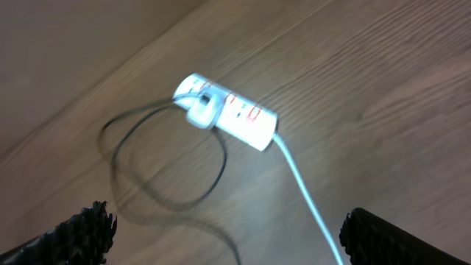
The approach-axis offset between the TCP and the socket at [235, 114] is 33 cm.
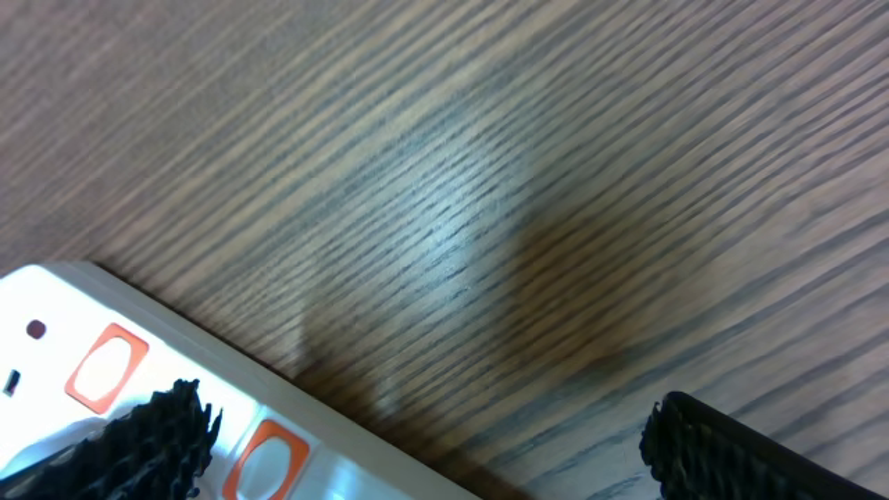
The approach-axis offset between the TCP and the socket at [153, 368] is 3 cm.
